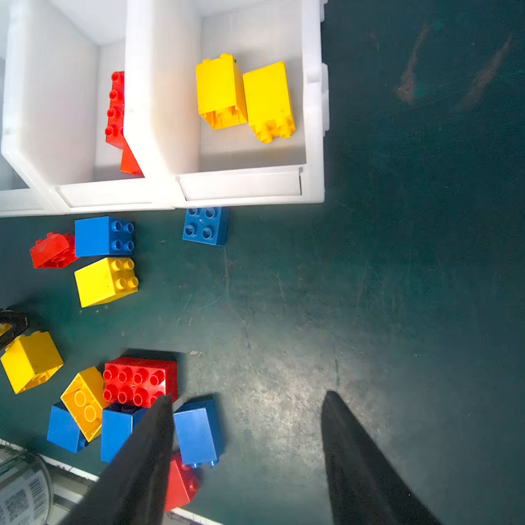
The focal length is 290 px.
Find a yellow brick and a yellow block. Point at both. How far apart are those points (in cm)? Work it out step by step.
Yellow brick: pixel (106, 279), depth ≈ 25.8 cm
Yellow block: pixel (222, 110), depth ≈ 23.6 cm
Offset in the image plane ≈ 16.6 cm
Depth offset = 25.8 - 23.6 = 2.2 cm
Straight-line distance = √(offset in the image plane² + depth offset²) = √(16.6² + 2.2²) = 16.7 cm
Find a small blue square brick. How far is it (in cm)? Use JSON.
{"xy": [103, 234], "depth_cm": 26.2}
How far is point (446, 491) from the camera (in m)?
0.198
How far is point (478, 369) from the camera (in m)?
0.197
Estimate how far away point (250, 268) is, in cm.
25.0
